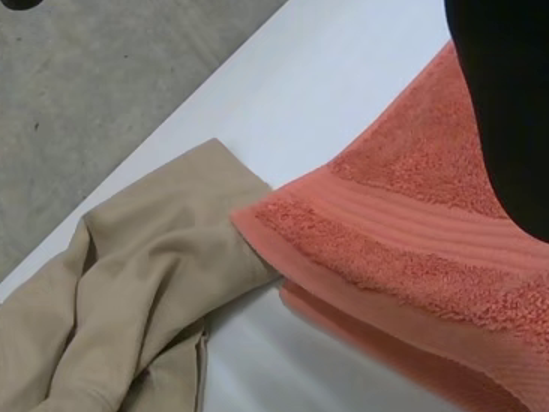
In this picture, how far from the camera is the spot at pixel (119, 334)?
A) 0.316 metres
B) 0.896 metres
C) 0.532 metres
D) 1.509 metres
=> A
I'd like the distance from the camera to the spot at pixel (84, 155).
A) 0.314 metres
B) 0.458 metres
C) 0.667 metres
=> C
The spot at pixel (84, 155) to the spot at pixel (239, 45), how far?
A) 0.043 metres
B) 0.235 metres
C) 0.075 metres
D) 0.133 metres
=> B
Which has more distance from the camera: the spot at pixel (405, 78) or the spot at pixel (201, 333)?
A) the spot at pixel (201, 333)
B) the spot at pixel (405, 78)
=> B
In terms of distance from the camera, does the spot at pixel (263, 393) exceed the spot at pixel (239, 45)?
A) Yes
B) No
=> B
